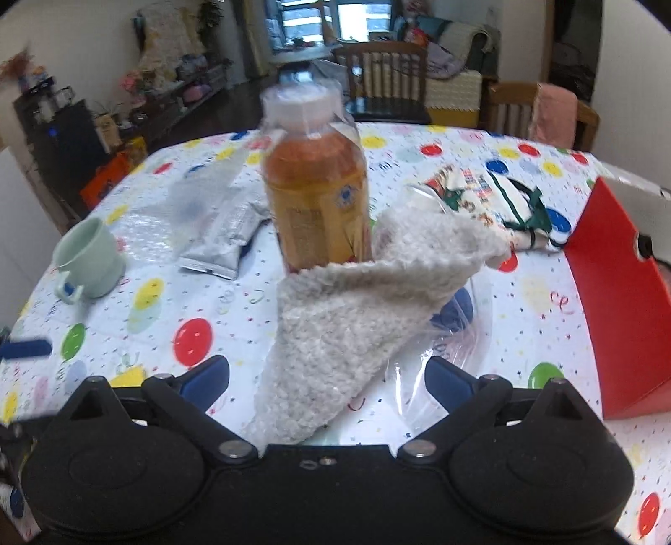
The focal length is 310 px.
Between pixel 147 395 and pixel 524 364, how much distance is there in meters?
0.25

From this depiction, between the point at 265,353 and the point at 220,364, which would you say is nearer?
the point at 220,364

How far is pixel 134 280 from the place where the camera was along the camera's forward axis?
326 millimetres

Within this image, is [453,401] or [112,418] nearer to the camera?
[112,418]

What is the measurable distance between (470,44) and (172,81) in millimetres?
3022

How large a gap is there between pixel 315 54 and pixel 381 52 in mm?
1740

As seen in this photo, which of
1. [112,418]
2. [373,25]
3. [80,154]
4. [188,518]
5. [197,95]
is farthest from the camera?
[373,25]

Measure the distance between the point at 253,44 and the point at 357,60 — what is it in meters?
3.27

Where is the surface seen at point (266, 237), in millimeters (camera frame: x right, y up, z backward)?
(-69, 53, -339)

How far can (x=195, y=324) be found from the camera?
276mm

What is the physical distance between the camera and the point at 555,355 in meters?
0.21

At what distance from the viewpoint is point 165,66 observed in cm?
242.9

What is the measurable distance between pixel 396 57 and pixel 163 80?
2607 millimetres

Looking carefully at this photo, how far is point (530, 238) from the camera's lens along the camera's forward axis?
0.28 metres

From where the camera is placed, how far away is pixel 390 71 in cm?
137.0

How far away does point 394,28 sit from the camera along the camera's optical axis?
2.94 meters

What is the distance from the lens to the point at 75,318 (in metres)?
0.30

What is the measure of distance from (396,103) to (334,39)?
3.02 metres

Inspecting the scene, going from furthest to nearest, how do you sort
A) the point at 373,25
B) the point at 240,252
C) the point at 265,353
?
the point at 373,25 > the point at 240,252 > the point at 265,353

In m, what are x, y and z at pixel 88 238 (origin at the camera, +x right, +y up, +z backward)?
(-0.312, 0.061, -0.314)

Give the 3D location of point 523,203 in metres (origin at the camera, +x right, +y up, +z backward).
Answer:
(0.224, 0.095, -0.302)

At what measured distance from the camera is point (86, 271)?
0.28 metres

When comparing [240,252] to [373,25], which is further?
[373,25]
